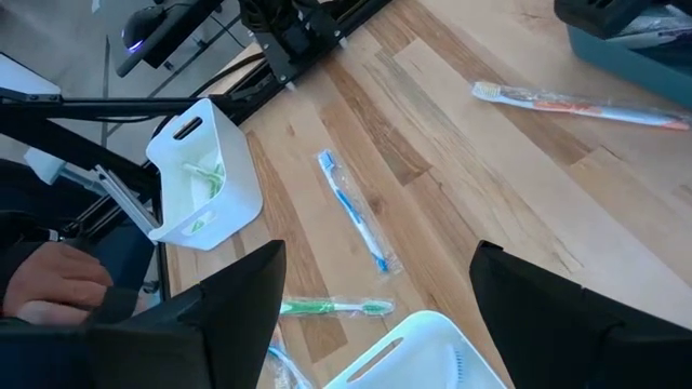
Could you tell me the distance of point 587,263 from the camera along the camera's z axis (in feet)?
0.935

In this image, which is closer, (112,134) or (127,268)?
(127,268)

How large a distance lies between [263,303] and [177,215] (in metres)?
0.474

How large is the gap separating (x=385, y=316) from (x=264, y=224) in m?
0.212

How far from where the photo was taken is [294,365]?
0.370 meters

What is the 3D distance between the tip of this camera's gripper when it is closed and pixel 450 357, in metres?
0.234

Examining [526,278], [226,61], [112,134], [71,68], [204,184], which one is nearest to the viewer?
[526,278]

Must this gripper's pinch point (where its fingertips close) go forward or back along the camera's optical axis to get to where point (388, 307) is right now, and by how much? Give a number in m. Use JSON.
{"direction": "forward", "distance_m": 0.239}

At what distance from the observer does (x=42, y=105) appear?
18.04 inches

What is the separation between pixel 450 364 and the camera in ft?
0.970

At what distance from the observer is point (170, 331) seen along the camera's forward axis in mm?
54

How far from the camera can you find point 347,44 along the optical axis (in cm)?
54.3

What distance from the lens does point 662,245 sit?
26.7cm

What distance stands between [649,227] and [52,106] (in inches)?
26.54

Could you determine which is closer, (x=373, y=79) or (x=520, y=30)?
(x=520, y=30)

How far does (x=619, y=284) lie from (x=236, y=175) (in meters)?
0.408

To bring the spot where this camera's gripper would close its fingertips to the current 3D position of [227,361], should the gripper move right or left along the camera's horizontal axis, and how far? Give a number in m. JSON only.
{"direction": "left", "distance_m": 0.034}

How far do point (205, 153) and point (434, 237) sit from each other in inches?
15.95

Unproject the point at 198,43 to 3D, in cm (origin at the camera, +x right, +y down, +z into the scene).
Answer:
(-115.2, -119.0, 271.2)

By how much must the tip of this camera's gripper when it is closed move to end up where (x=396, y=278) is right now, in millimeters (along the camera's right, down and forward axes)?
(40, 64, 248)

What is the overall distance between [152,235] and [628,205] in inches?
20.23

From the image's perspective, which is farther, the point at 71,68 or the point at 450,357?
the point at 71,68

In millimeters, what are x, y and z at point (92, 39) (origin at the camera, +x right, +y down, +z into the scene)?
(-2807, -1739, 3839)

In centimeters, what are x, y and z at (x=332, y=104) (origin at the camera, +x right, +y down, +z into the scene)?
(-2.0, -13.3, 50.6)

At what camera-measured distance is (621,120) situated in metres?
0.315

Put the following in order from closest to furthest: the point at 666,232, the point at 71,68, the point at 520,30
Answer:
the point at 666,232, the point at 520,30, the point at 71,68

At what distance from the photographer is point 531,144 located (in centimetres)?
34.6
